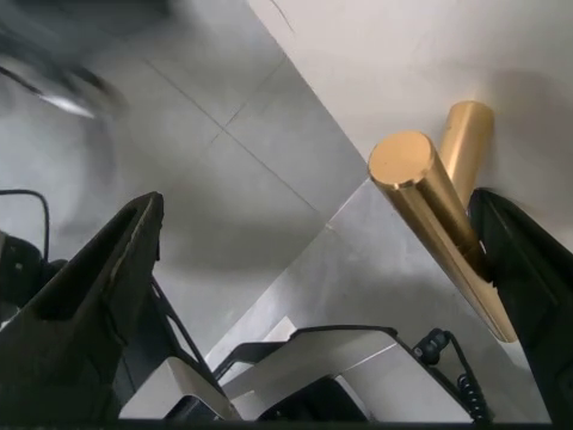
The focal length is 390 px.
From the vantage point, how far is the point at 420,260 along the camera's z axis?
2.639 ft

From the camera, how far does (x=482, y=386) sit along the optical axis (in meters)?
0.658

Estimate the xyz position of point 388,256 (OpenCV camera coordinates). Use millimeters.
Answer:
(223, 90, 852)

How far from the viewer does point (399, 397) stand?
723 mm

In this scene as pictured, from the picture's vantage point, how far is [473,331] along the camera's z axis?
695mm

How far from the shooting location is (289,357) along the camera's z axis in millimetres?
857

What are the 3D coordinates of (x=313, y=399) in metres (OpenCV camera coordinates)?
(0.053, 0.365, 0.769)

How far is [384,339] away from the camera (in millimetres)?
766

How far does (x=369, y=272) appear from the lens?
86.3 centimetres

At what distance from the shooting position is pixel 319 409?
2.489 feet

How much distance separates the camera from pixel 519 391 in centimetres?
62.1

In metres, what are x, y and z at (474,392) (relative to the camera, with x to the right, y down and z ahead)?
(0.318, 0.300, 0.655)
